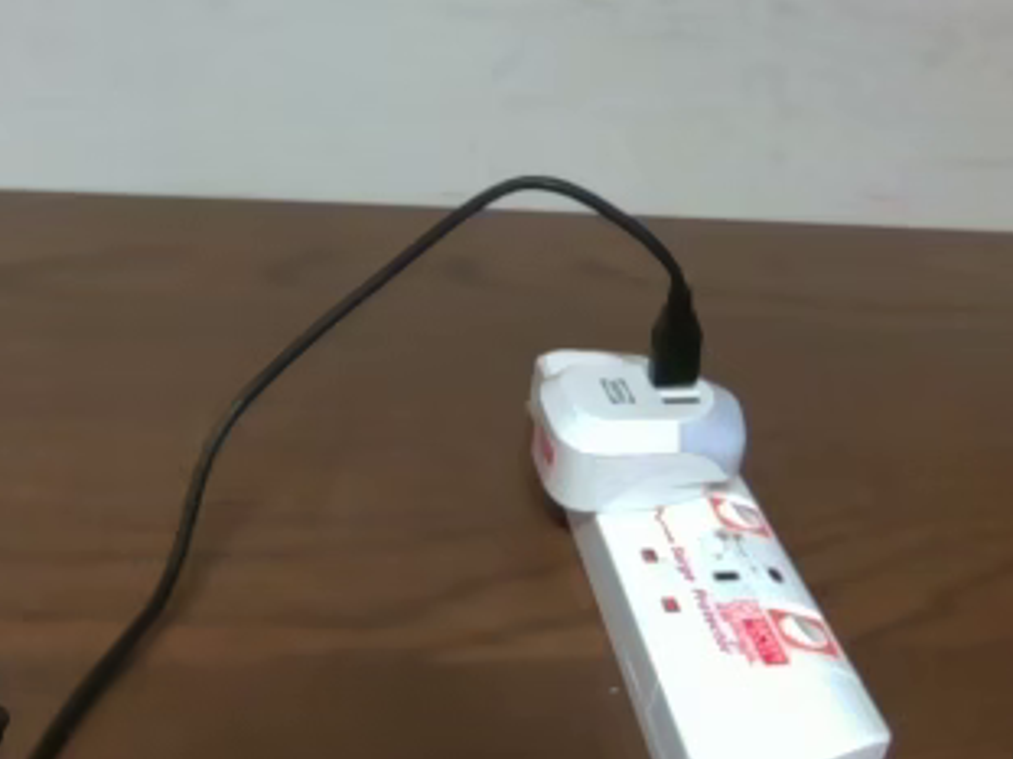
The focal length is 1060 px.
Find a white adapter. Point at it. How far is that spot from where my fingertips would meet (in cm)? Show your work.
Where the fingertips would meet: at (479, 744), depth: about 9.5 cm
White adapter: at (747, 698), depth: about 28.7 cm
Ahead = object depth - fingertip depth = 28.7 - 9.5 = 19.2 cm
Right of the fingertips: about 7.3 cm
Down from the fingertips: about 5.8 cm
Total distance = sqrt(ahead^2 + right^2 + down^2) = sqrt(19.2^2 + 7.3^2 + 5.8^2) = 21.3 cm
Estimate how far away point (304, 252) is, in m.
0.563
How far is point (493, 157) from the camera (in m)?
0.622
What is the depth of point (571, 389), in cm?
35.8
